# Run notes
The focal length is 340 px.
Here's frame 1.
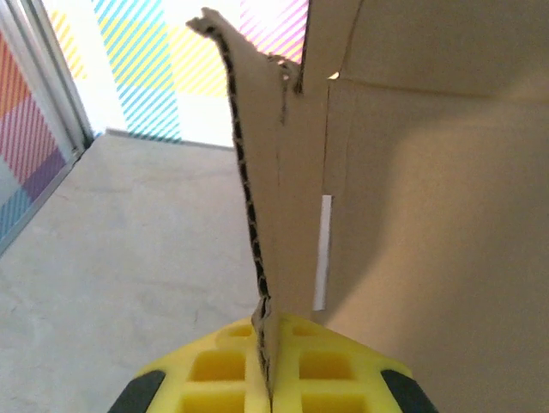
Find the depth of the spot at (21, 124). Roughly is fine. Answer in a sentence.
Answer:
It's about 43cm away.
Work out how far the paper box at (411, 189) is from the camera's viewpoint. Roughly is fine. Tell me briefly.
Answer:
16cm or so.
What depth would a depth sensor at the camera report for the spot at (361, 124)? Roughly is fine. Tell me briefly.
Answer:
Roughly 15cm.
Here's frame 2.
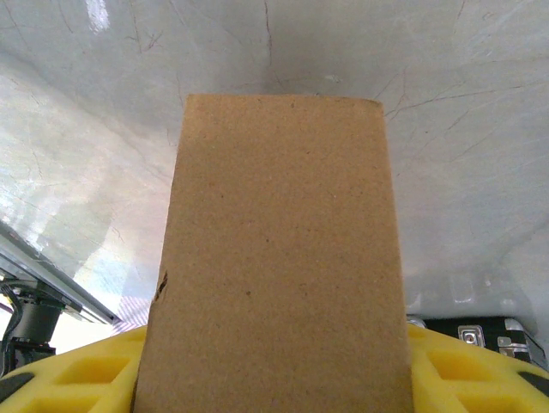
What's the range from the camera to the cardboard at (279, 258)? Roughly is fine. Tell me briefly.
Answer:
6cm, roughly.
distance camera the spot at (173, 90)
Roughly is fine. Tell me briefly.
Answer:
Close to 13cm.
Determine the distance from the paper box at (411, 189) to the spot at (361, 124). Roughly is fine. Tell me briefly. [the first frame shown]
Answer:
Close to 4cm.
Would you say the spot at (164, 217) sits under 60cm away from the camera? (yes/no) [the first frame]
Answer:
Yes
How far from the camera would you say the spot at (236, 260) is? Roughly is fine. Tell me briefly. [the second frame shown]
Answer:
Looks like 6cm.
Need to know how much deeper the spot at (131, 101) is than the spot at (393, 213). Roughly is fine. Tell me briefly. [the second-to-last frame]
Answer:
by 32cm
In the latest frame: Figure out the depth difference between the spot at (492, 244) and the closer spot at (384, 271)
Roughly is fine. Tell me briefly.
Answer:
Looks like 16cm.
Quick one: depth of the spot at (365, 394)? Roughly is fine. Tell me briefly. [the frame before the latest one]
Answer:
6cm or so.
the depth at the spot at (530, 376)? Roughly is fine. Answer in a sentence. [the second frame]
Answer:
The depth is 6cm.
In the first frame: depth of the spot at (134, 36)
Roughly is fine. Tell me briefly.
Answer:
41cm or so.
